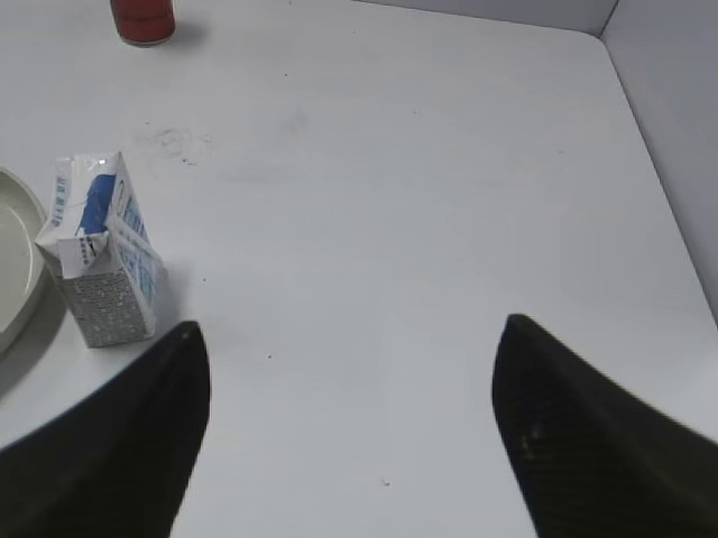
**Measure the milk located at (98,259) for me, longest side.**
My estimate is 0.12 m.

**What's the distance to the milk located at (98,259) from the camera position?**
Its depth is about 0.29 m.

